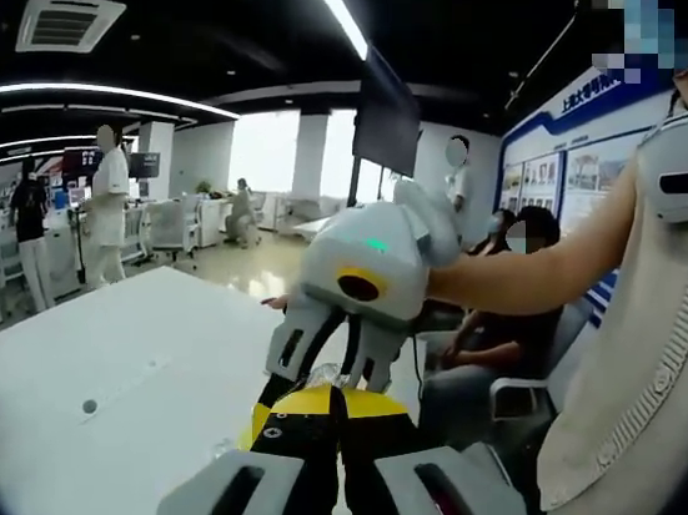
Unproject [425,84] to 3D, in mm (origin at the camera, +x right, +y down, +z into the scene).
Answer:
(1134, -2403, 2966)

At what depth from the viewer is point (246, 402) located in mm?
456

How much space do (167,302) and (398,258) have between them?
91.6 cm

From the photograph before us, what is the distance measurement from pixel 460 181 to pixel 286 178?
3.67 m

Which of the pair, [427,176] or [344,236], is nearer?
[344,236]

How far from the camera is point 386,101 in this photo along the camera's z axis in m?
0.75

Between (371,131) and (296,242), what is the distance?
14.211ft

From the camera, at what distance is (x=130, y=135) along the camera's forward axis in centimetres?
467.2

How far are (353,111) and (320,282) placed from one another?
5183 mm

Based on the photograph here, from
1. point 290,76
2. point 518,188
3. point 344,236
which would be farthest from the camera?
point 290,76

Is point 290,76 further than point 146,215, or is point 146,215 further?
point 290,76

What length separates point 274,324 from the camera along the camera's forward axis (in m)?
0.77

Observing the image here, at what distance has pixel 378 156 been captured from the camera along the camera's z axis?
0.79 meters

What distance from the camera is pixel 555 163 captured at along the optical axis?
71.78 inches

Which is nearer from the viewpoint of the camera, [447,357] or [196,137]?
[447,357]

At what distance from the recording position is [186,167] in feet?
17.64

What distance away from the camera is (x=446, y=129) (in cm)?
405.2

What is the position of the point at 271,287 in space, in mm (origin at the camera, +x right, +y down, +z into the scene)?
(-806, 332, 2861)

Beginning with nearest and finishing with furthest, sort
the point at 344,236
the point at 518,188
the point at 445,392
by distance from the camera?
the point at 344,236, the point at 445,392, the point at 518,188

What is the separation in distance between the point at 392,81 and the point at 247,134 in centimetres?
519.6

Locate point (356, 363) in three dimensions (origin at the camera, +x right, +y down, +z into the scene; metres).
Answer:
(0.009, 0.071, 0.169)

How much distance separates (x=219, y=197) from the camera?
4.34m

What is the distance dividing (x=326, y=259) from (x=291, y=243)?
470.8 centimetres
